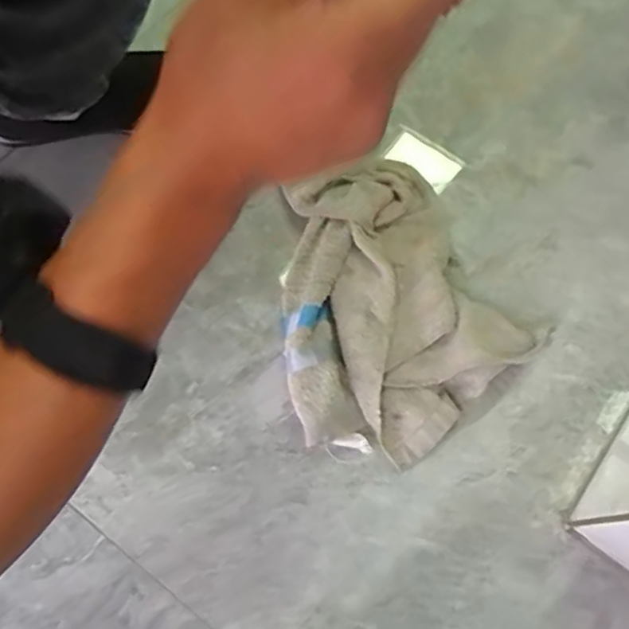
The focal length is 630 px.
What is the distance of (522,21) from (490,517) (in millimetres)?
535

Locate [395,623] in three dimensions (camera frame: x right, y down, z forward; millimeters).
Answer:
(63, 239, 485)

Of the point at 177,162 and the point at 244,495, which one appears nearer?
the point at 177,162

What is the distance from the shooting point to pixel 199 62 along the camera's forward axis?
0.231 meters

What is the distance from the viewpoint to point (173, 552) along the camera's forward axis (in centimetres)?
50.4

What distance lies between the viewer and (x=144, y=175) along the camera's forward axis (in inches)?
9.67

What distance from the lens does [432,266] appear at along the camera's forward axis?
565 mm

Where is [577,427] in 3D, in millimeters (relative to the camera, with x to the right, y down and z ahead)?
(228, 98, 543)

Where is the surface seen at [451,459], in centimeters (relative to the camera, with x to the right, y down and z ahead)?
(11.6, 12.2, 53.1)

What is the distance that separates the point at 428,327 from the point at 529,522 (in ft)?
0.591

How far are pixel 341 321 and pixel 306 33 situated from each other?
34.8 cm

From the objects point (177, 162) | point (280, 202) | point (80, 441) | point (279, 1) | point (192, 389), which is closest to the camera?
point (279, 1)

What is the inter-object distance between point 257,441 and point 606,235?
0.385 meters

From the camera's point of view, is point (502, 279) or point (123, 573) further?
point (502, 279)

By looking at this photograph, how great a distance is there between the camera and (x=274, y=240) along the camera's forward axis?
604mm

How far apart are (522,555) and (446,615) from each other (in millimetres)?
79

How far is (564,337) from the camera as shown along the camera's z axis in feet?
1.878

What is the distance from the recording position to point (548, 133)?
2.134 ft

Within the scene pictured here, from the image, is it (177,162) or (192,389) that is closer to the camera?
(177,162)

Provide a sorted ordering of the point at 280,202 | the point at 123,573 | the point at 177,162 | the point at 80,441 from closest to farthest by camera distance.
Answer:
1. the point at 177,162
2. the point at 80,441
3. the point at 123,573
4. the point at 280,202

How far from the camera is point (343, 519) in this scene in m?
0.513

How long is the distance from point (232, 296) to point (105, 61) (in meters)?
0.225

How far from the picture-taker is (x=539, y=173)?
63.2cm
